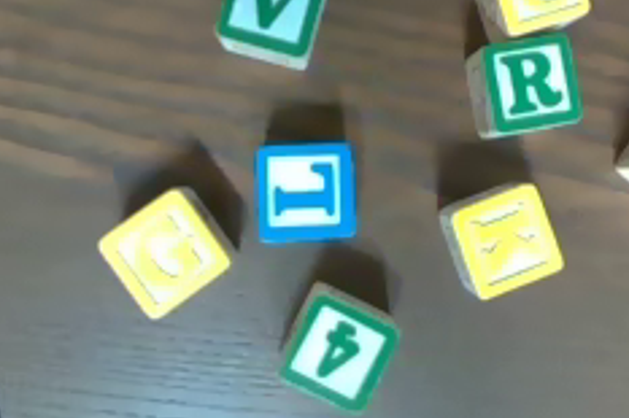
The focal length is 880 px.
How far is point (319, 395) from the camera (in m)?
0.28
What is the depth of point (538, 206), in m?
0.28
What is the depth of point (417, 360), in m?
0.31
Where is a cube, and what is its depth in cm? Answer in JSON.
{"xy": [166, 252], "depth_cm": 27.0}
